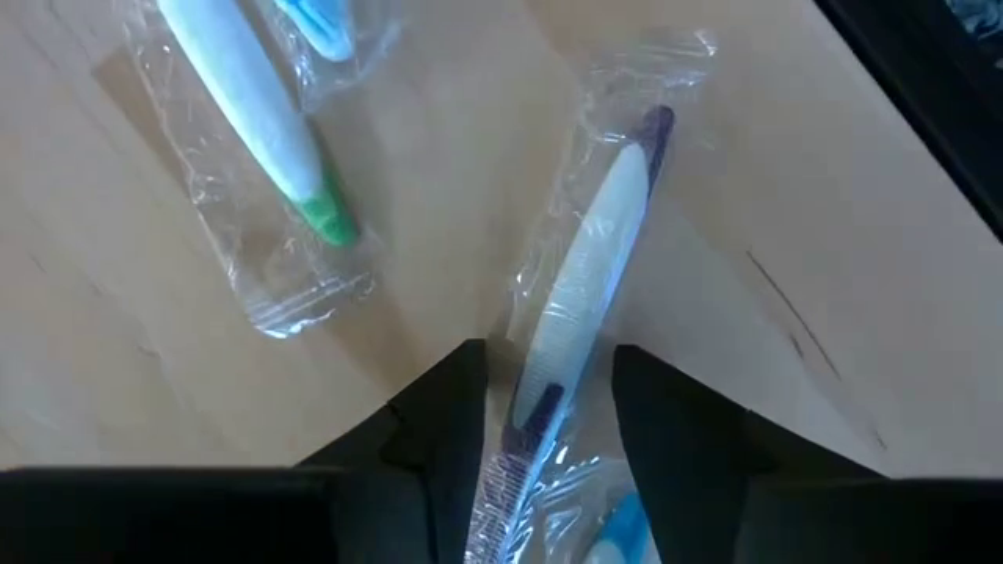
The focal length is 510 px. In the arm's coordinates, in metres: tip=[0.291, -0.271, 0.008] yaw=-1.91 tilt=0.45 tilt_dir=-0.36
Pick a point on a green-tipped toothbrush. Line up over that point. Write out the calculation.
Green-tipped toothbrush: at (249, 116)
Spot straight below the gripper: (551, 374)
Error right in the image ≈ -0.059 m
Error up in the image ≈ 0.050 m
Image right, in the arm's axes = (cos(yaw), sin(yaw)) = (cos(-1.91), sin(-1.91)) = (-0.333, -0.943)
Image up, in the arm's axes = (-sin(yaw), cos(yaw)) = (0.943, -0.333)
Move = error right × image right + error up × image up = -0.059 × (-0.333, -0.943) + 0.050 × (0.943, -0.333) = (0.067, 0.039) m
Goal = tip + move = (0.291, -0.271) + (0.067, 0.039) = (0.358, -0.232) m
Distance to move = √(0.067² + 0.039²) = 0.078 m
Lined up before moving (within 0.02 m)? 0.078 ≥ 0.02, so no
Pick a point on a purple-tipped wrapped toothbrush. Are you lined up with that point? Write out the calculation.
Purple-tipped wrapped toothbrush: at (583, 298)
Spot straight below the gripper: (551, 374)
Error right in the image ≈ 0.005 m
Error up in the image ≈ 0.015 m
Image right, in the arm's axes = (cos(yaw), sin(yaw)) = (cos(-1.91), sin(-1.91)) = (-0.333, -0.943)
Image up, in the arm's axes = (-sin(yaw), cos(yaw)) = (0.943, -0.333)
Move = error right × image right + error up × image up = 0.005 × (-0.333, -0.943) + 0.015 × (0.943, -0.333) = (0.012, -0.010) m
Goal = tip + move = (0.291, -0.271) + (0.012, -0.010) = (0.303, -0.281) m
Distance to move = √(0.012² + (-0.010)²) = 0.016 m
Lined up (within 0.02 m)? 0.016 < 0.02, so yes
